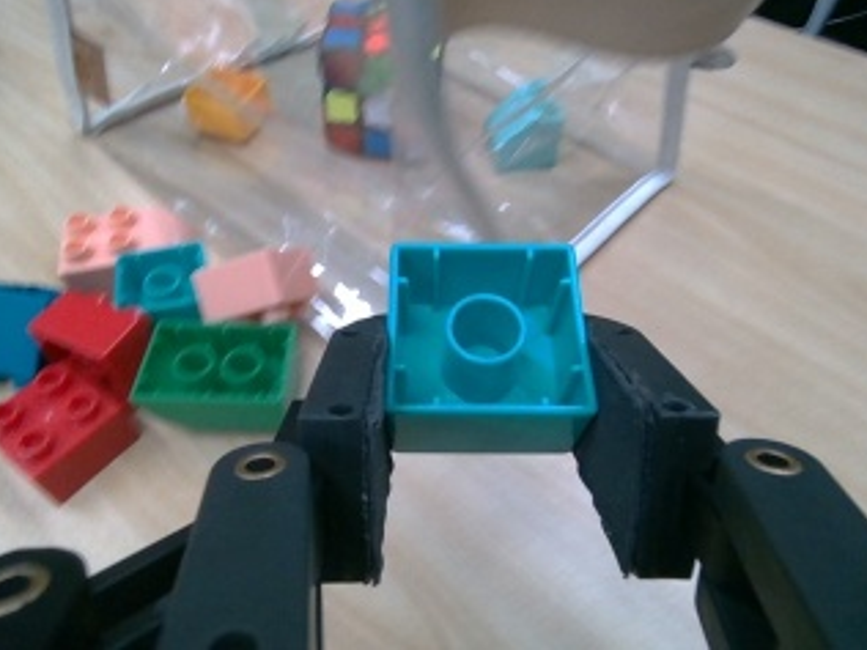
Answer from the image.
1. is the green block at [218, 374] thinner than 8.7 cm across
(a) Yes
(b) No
(a)
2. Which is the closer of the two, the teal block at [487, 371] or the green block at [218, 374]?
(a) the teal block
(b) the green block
(a)
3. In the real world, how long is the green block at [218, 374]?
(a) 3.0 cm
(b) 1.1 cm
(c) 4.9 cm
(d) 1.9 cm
(c)
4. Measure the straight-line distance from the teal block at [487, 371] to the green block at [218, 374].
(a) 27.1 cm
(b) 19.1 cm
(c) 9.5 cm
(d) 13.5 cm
(d)
